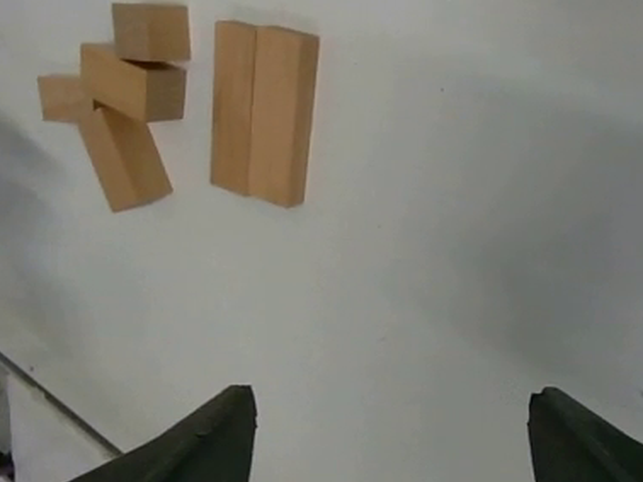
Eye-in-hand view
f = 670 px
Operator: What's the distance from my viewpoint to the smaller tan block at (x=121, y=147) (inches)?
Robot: approx. 13.5 in
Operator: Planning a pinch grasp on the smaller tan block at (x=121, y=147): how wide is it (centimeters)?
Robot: approx. 3.4 cm
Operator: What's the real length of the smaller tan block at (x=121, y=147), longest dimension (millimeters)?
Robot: approx. 51 mm
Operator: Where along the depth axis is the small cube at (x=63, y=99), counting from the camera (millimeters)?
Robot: approx. 369 mm
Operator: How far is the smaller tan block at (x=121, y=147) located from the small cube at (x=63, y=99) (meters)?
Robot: approx. 0.060 m
